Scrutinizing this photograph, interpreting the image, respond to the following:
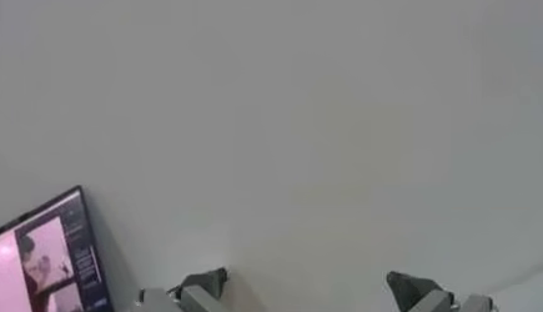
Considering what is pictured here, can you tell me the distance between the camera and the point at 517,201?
55.7 cm

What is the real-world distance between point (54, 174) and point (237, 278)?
37.3cm

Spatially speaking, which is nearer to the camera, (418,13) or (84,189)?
(418,13)

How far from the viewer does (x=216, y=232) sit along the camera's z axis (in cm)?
66.7

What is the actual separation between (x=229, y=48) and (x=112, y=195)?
0.315 metres

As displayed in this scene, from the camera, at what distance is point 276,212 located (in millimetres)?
642

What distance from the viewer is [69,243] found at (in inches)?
27.83

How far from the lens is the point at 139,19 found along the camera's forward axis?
684mm

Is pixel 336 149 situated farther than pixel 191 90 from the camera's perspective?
No

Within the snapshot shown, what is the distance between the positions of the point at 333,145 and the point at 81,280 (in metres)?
0.471

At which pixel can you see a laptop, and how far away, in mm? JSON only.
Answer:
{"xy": [23, 276], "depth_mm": 726}

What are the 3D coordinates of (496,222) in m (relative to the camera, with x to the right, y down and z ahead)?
(0.320, 0.095, 0.564)

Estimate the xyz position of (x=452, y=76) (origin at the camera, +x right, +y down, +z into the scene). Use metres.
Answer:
(0.254, -0.111, 0.573)

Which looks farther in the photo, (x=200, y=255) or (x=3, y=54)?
(x=3, y=54)

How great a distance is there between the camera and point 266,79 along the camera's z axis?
0.637 meters

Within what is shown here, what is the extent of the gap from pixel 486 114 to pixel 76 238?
675mm

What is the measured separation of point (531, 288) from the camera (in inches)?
20.39

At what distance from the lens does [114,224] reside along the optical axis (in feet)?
2.333
